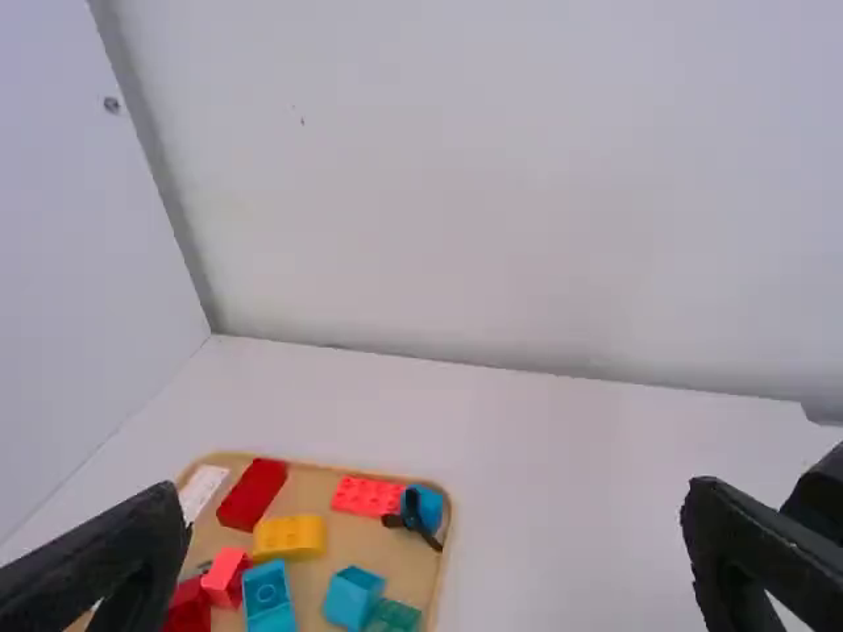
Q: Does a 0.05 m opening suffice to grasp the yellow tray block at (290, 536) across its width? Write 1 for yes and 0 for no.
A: 1
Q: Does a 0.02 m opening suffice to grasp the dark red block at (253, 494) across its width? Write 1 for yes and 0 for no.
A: 0
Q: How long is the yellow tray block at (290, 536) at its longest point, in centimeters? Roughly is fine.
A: 6 cm end to end.
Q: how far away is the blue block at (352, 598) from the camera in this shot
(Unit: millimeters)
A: 366 mm from the camera.
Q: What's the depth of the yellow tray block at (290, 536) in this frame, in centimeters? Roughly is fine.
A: 42 cm or so.
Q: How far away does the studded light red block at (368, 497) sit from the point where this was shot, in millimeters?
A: Roughly 459 mm from the viewpoint.
